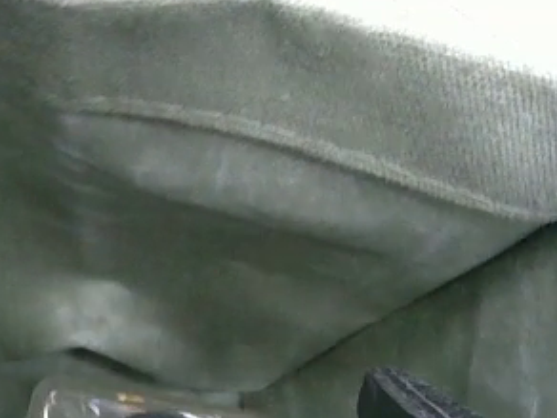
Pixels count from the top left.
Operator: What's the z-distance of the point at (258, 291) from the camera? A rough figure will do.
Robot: 23 centimeters
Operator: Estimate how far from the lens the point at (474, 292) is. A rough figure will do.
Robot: 17 centimeters
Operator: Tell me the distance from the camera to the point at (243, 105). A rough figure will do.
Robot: 13 centimeters
